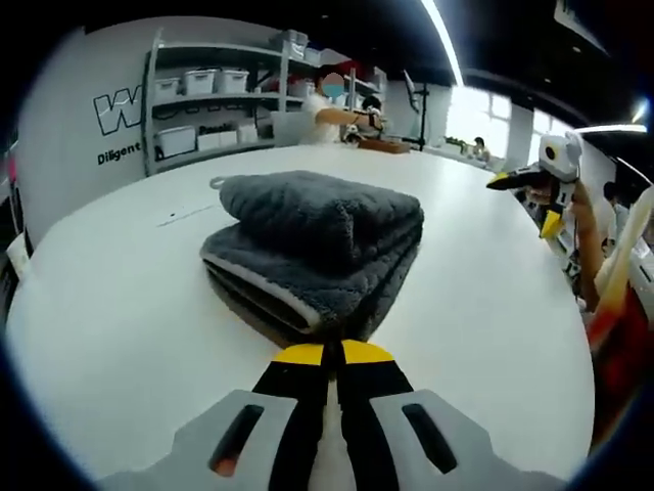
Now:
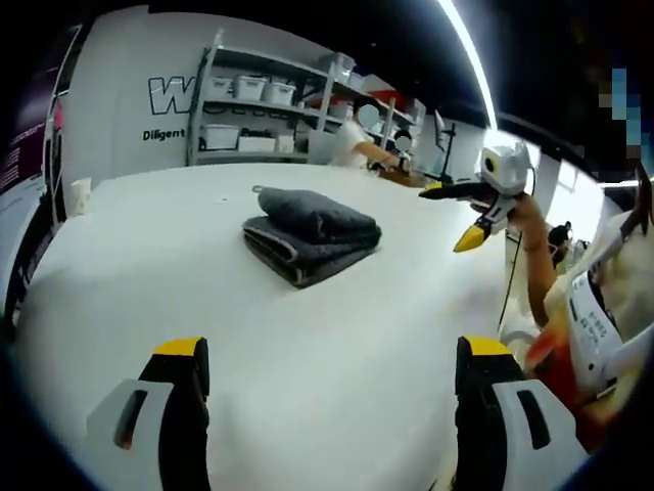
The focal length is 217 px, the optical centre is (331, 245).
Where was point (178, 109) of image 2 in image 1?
[128, 123]
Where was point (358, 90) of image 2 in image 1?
[316, 64]
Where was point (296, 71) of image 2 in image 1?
[247, 55]
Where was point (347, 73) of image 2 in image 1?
[302, 49]
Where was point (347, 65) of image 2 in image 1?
[301, 42]
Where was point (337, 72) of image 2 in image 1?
[291, 49]
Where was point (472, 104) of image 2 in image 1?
[435, 64]
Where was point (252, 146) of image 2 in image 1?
[213, 143]
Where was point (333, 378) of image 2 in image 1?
out of view
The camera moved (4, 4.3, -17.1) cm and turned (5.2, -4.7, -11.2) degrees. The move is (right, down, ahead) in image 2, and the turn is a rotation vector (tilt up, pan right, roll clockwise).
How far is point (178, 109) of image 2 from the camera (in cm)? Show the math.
In image 1: (128, 123)
Lens distortion: too large to triangulate
Depth ≈ 162.8 cm
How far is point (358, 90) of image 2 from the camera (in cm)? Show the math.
In image 1: (316, 64)
Lens distortion: too large to triangulate
Depth ≈ 258.4 cm
